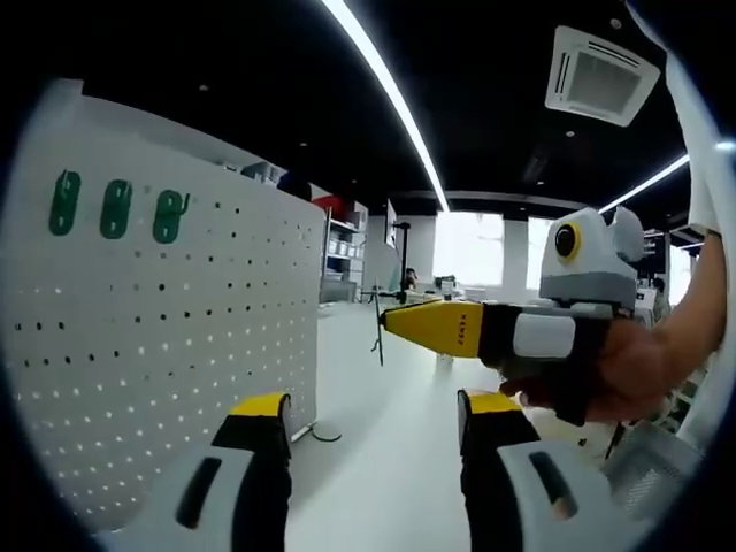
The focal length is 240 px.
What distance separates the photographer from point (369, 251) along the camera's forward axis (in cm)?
531.1

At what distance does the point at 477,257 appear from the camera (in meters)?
5.06

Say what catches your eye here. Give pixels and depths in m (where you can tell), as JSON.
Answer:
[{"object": "white table", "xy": [380, 460], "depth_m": 0.297}, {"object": "white pegboard", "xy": [173, 345], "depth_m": 0.156}, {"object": "green hook assembly", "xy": [378, 328]}]

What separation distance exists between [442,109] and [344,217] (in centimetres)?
288.8

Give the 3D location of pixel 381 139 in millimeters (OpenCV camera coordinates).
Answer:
(127, -1938, 2941)

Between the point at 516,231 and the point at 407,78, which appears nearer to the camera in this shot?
the point at 407,78

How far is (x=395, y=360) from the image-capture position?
76.2cm

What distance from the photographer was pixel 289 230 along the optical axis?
11.63 inches

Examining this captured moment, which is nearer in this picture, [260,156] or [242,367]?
[242,367]

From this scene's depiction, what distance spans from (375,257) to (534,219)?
3.95 meters

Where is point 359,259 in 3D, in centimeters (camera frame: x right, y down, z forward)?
(-24.3, -41.8, 467.2)

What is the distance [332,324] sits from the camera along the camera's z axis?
118.9 cm

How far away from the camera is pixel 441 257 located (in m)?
5.28

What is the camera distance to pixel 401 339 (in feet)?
3.32

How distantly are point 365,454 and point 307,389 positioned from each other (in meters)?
0.14

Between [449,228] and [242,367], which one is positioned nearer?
[242,367]

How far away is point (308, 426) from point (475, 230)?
5.53 metres

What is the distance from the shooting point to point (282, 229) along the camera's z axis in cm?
28.3
